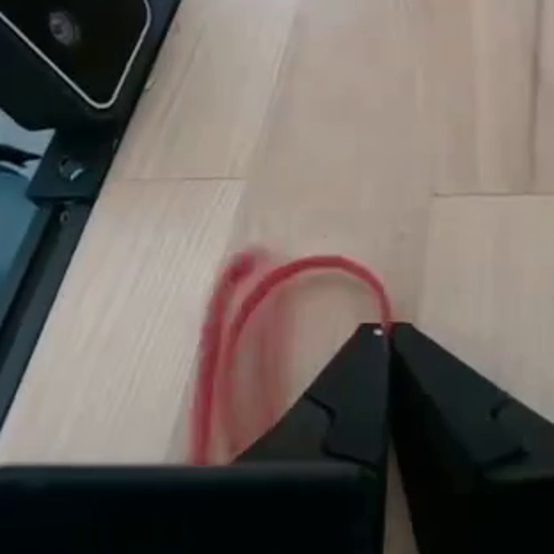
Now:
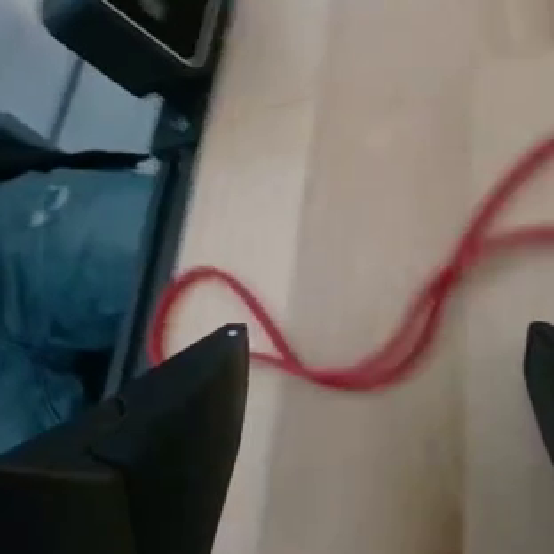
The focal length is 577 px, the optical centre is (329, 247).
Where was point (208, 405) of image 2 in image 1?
on the gripper
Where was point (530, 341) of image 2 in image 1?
on the gripper
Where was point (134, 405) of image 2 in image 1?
on the gripper
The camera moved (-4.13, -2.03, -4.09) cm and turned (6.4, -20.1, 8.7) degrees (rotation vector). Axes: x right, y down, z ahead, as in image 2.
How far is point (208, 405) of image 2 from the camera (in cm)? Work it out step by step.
Match in image 1: it moves with the camera, so can't triangulate
Depth ≈ 8.1 cm
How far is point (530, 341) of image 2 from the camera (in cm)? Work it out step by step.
Match in image 1: it moves with the camera, so can't triangulate
Depth ≈ 10.4 cm
